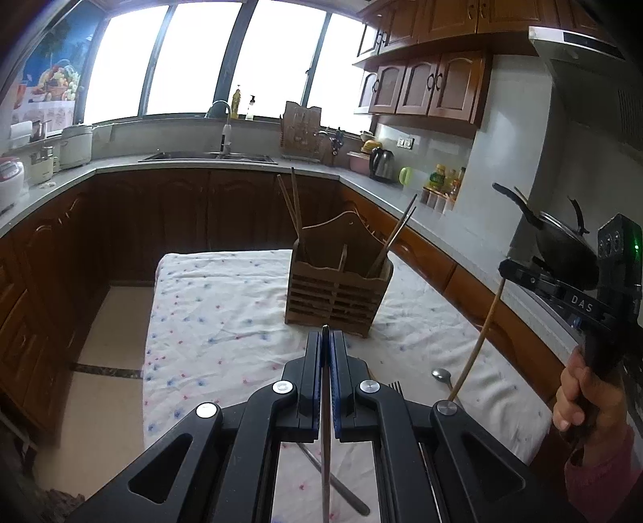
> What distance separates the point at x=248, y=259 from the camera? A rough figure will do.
about 0.63 m
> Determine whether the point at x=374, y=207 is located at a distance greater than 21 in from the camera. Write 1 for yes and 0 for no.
1
